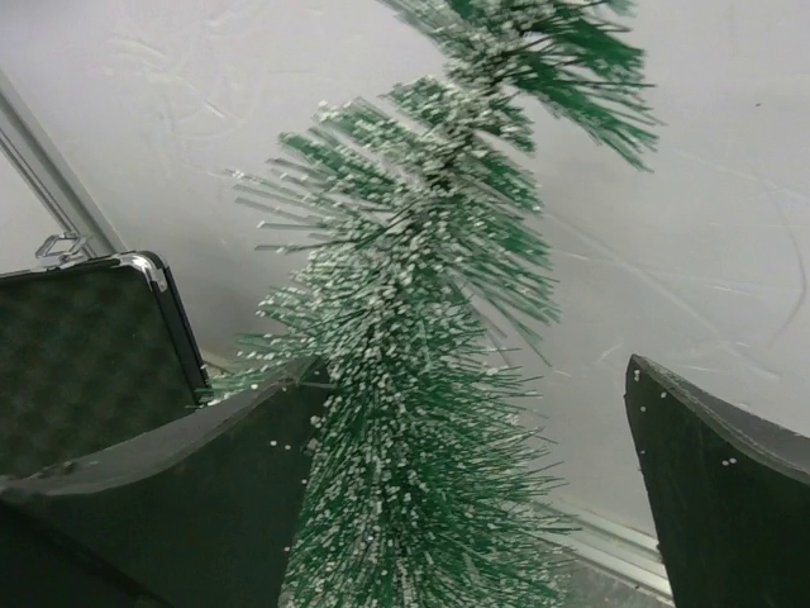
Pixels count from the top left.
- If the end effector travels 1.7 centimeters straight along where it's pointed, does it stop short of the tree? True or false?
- true
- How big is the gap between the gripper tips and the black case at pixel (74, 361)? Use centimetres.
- roughly 35.6 centimeters
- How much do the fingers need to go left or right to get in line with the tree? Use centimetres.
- left: 1.8 centimeters
